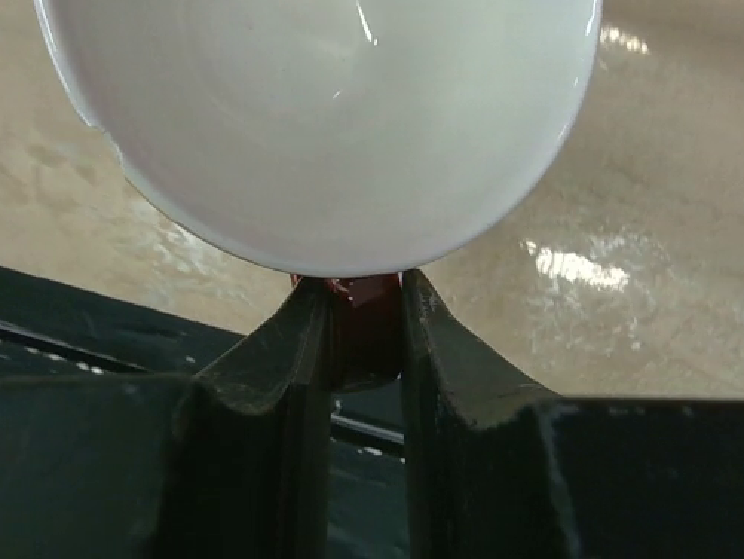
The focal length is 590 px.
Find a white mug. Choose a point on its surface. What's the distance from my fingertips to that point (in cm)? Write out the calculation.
Where the fingertips would meet: at (368, 281), depth ≈ 14.9 cm
White mug: at (327, 46), depth ≈ 15.4 cm
Ahead = object depth − fingertip depth = 15.4 − 14.9 = 0.5 cm
Right of the fingertips ≈ -1.1 cm
Down from the fingertips ≈ -6.1 cm
Total distance = √(ahead² + right² + down²) = √(0.5² + (-1.1)² + (-6.1)²) = 6.2 cm
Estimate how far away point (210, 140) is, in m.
0.137
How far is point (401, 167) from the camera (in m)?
0.145
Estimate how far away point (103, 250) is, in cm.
30.4
